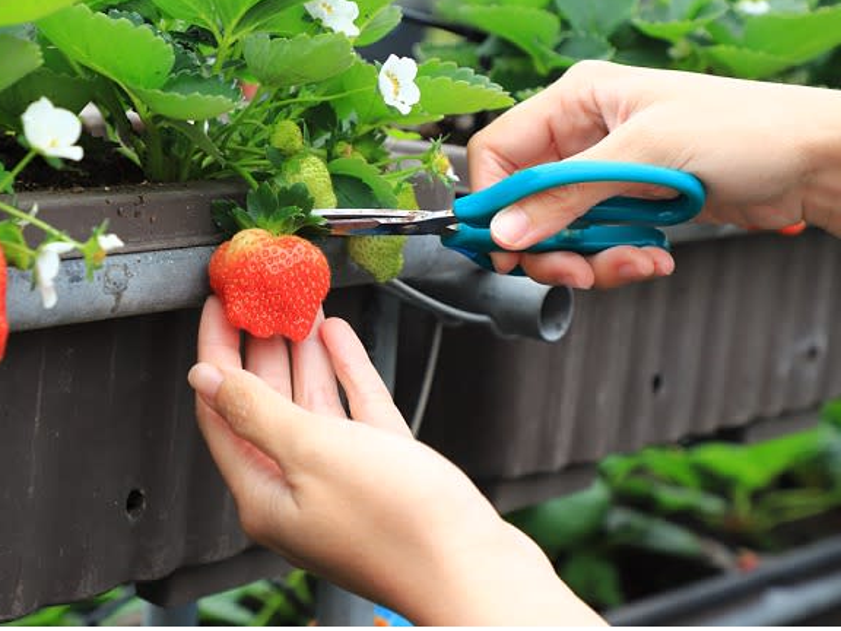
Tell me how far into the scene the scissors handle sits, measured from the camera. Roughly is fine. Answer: 85 cm.
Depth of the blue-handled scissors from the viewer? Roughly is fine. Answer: 78 cm.
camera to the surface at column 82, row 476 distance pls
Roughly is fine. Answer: 80 cm.
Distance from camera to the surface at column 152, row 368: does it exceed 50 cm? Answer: Yes.
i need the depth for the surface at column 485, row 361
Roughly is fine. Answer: 105 cm.
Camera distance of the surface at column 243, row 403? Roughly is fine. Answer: 75 cm.
